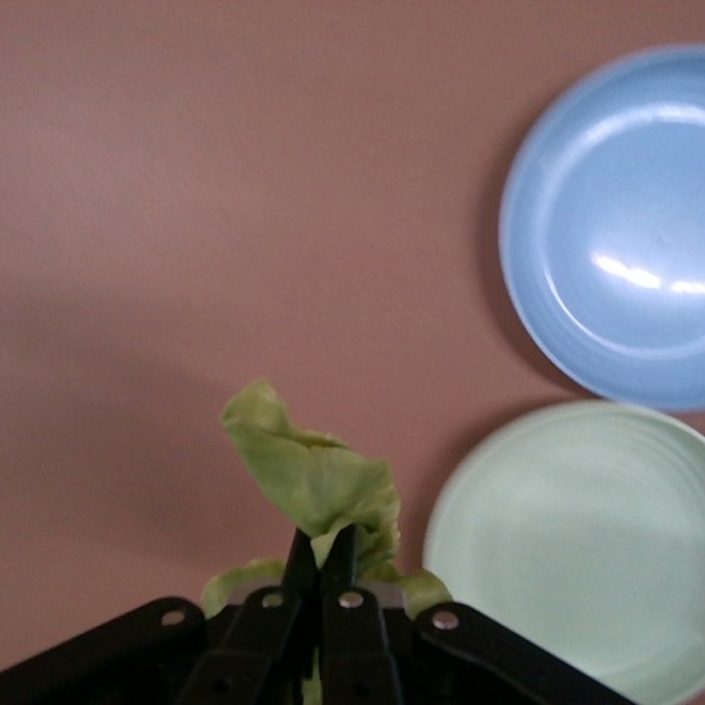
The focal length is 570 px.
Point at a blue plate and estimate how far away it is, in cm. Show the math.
Position in the image: (666, 206)
Endpoints: (663, 49), (663, 409)
Size in pixels = 409 - 49 = 360 px
Physical size ~ 20.1 cm
Depth = focal length * physical size / size in pixels = 570 * 20.1 / 360 = 31.8 cm
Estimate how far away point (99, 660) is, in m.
0.096
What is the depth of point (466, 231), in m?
0.337
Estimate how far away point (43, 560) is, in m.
0.373
